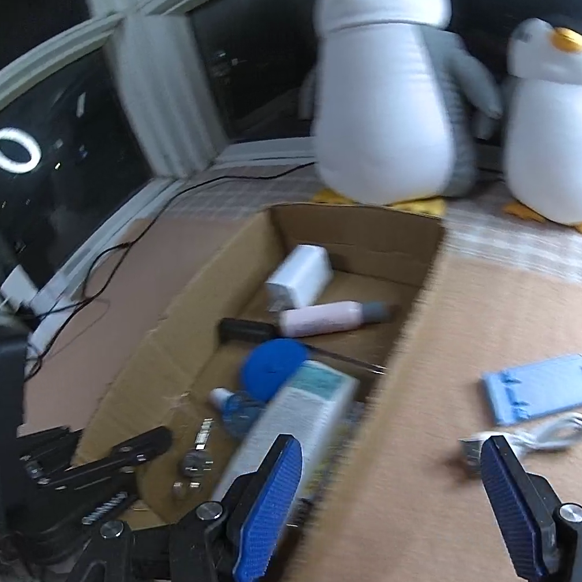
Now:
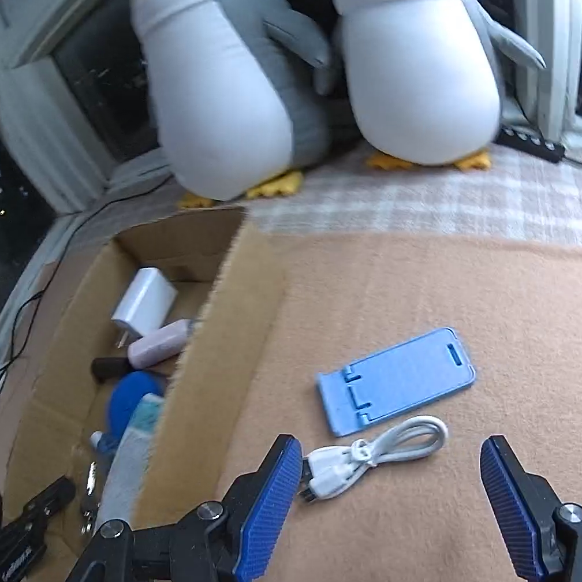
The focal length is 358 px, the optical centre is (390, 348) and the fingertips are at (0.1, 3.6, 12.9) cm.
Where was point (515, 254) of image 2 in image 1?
out of view
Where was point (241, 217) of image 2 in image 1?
[440, 226]
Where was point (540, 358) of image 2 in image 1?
out of view
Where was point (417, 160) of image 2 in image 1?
[549, 217]
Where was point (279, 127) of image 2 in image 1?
[441, 156]
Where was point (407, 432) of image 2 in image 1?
[564, 425]
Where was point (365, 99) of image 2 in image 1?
[525, 156]
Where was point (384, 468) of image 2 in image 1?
[535, 454]
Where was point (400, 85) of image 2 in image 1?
[557, 153]
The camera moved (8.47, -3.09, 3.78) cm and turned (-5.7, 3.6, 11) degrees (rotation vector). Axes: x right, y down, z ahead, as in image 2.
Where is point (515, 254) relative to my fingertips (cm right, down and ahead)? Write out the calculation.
Match in image 1: out of view, so can't triangulate
Depth ≈ 21.5 cm
Right of the camera ≈ 8.1 cm
Down from the camera ≈ -6.1 cm
From the fingertips = (right, down, depth) - fingertips = (8.1, -6.1, 21.5) - (0.1, 3.6, 12.9) = (8.0, -9.7, 8.6) cm
Would closing now pinch that exact spot? no
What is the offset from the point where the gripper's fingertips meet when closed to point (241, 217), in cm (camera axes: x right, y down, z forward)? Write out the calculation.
Match in image 1: (440, 226)
Lens distortion: too large to triangulate
Depth ≈ 18.5 cm
Right of the camera ≈ -8.7 cm
Down from the camera ≈ -7.7 cm
From the fingertips = (right, down, depth) - fingertips = (-8.7, -7.7, 18.5) - (0.1, 3.6, 12.9) = (-8.8, -11.3, 5.6) cm
Would closing now pinch that exact spot? no
